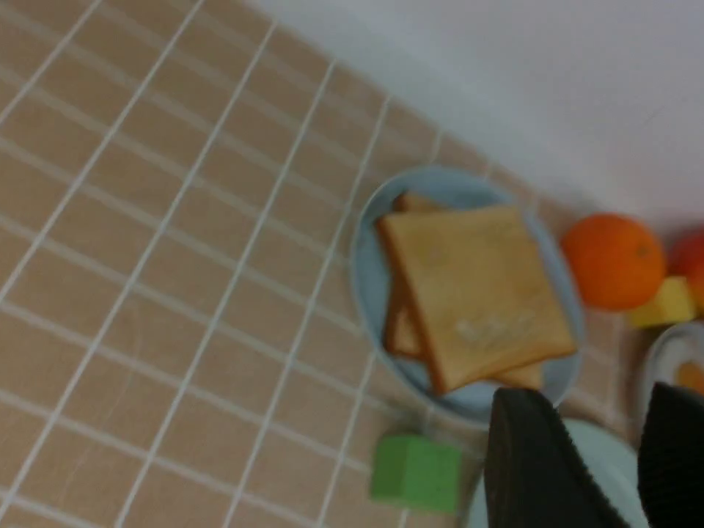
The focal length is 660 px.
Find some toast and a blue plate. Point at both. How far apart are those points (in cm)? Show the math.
Toast: at (487, 316), depth ≈ 47.3 cm
Blue plate: at (444, 184), depth ≈ 52.8 cm
Offset in the image plane ≈ 10.4 cm
Depth offset = 52.8 - 47.3 = 5.5 cm
Straight-line distance = sqrt(offset in the image plane^2 + depth offset^2) = sqrt(10.4^2 + 5.5^2) = 11.8 cm
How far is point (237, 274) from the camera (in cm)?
40.6
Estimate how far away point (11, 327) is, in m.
0.330
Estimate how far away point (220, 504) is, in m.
0.347
